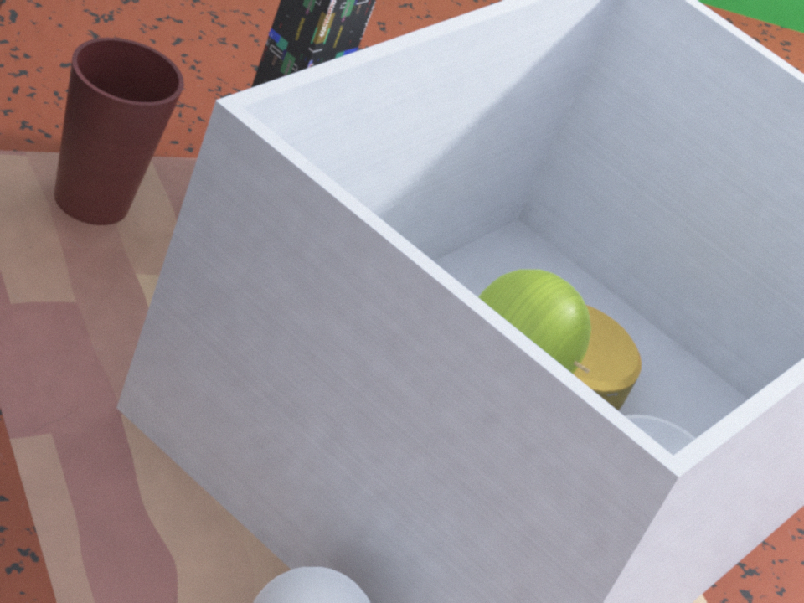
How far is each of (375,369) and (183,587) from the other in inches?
6.48

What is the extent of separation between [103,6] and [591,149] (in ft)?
1.266

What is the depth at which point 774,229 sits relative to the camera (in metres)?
1.197

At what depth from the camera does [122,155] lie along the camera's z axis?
3.702 feet

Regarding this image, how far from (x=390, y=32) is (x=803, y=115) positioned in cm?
42.7

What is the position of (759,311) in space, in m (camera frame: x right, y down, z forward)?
(0.239, 0.006, 1.224)

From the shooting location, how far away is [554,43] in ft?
3.856

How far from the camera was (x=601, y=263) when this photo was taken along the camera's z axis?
1293mm

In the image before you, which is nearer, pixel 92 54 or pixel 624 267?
pixel 92 54

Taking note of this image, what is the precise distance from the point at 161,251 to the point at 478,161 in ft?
0.707

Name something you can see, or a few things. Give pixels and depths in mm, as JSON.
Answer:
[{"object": "cup", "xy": [112, 126], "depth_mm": 1110}]

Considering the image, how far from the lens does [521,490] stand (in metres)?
0.875

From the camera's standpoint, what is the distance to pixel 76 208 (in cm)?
116.0

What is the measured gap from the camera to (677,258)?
49.27 inches

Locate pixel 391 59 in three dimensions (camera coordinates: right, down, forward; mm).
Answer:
(-6, -134, 1016)

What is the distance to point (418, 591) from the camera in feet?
3.092

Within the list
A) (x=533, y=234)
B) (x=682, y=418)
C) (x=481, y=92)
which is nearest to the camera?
(x=481, y=92)

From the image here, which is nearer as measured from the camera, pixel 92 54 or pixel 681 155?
pixel 92 54
